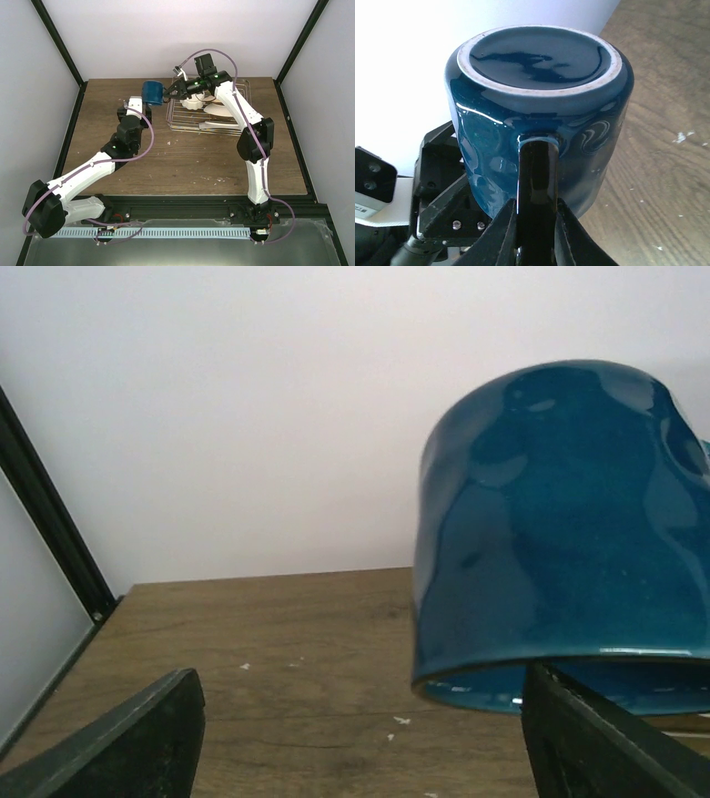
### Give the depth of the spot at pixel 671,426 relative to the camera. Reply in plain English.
It's 104 millimeters away.

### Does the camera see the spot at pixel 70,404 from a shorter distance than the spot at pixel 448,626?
Nope.

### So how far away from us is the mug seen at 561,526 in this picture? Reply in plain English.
Estimated at 90 millimeters.

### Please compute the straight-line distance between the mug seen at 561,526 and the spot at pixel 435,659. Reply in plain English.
It comes to 40 millimeters.

